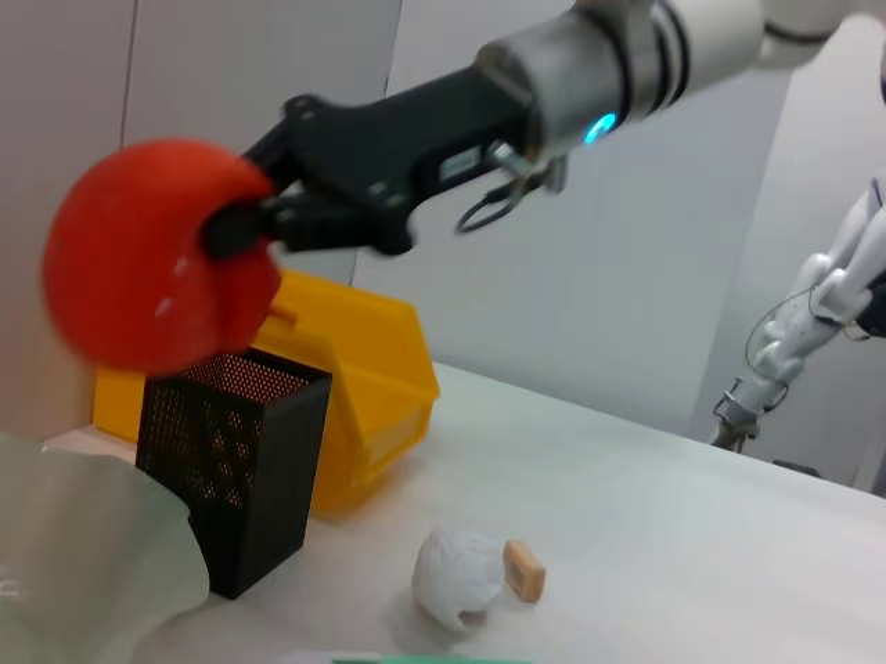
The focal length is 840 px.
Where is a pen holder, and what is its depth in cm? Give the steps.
Position in the image: (237, 458)
Opposite edges: (136, 455), (313, 486)
Size in the image = √((313 − 136)² + (486 − 455)²) = 180 px
True size ≈ 9.8 cm
Depth = focal length × true size / size in the image = 840 × 9.8 / 180 = 45.7 cm
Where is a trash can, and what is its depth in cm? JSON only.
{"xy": [362, 375], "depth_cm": 64.5}
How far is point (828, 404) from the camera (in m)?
2.578
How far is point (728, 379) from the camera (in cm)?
263.1
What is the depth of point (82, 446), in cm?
57.2
